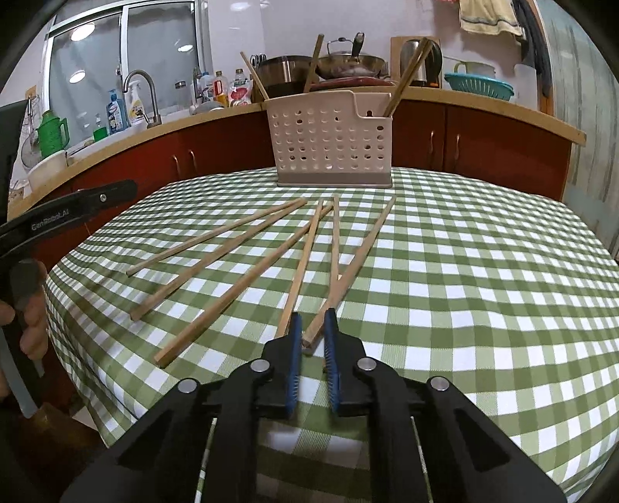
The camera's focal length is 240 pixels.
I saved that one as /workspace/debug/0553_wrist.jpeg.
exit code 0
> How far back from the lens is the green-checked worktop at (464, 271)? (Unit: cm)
I'd estimate 16.8 centimeters.
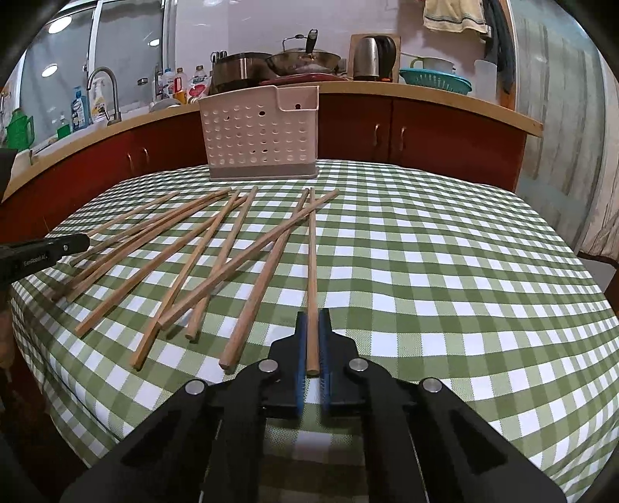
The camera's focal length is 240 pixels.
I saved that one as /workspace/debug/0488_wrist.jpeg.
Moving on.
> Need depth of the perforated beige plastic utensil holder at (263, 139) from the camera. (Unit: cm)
Around 31.3 centimeters.
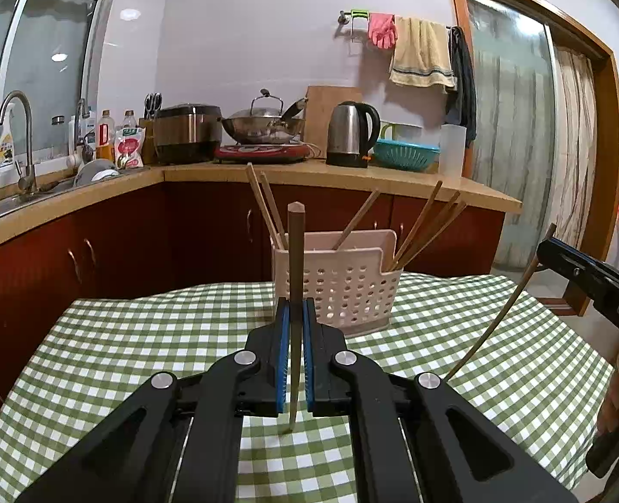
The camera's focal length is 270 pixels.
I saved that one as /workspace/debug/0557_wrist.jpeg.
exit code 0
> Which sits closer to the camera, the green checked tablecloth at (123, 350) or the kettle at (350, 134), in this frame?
That would be the green checked tablecloth.
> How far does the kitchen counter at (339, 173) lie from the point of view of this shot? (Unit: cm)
Looks like 69.3 centimeters.
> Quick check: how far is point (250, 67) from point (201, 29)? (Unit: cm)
approx 45.3 centimeters
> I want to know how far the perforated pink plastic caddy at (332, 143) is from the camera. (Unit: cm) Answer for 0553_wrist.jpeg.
It's 30.8 centimeters away.
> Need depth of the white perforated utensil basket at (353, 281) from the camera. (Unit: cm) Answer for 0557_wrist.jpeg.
It's about 34.6 centimeters away.
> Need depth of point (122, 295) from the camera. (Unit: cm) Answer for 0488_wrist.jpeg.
It's roughly 14.4 centimeters from the lens.
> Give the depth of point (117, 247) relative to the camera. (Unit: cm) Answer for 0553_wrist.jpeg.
Somewhere near 26.9 centimeters.
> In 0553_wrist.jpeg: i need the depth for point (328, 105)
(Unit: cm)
The camera is 27.4 centimeters from point (328, 105).
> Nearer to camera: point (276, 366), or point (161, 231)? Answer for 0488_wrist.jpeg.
That would be point (276, 366).
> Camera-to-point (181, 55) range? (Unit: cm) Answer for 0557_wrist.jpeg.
Depth: 109.5 centimeters.
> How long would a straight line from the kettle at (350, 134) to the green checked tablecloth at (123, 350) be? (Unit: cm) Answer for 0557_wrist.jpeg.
86.0 centimeters or so.
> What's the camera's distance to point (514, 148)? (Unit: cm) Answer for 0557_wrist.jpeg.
120.8 centimeters, roughly.
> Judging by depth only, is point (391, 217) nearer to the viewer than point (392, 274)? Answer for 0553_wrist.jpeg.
No.
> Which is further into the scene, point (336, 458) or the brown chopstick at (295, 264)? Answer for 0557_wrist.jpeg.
My answer is point (336, 458).
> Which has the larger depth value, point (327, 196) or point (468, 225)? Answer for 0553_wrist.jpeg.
Point (327, 196), I'd say.
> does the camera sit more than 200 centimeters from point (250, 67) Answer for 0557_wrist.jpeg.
No.
